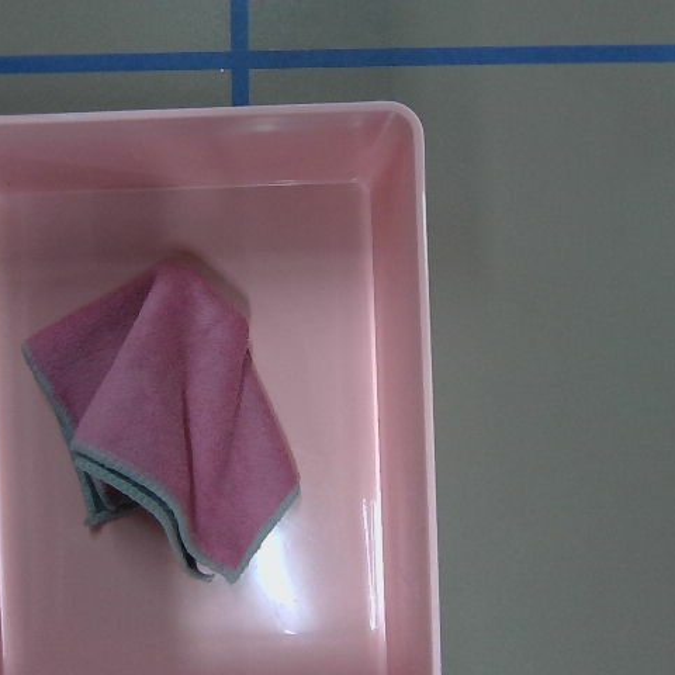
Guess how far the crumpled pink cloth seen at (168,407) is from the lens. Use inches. 13 in
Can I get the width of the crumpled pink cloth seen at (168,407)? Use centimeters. 11 cm
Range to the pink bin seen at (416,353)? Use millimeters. 286 mm
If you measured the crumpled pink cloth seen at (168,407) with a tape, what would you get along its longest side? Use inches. 7 in
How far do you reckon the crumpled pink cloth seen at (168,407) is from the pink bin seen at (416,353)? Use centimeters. 13 cm
